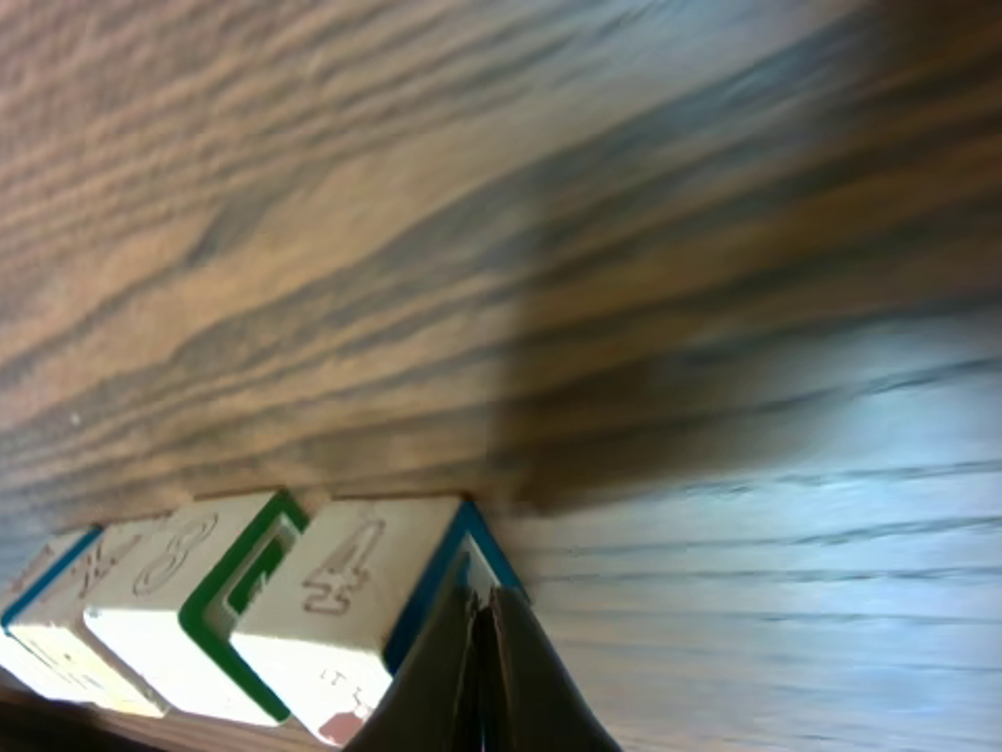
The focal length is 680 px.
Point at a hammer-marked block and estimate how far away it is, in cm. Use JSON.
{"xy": [168, 602], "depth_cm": 11.0}
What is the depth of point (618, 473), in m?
0.092
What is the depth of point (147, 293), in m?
0.107
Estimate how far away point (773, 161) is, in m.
0.062
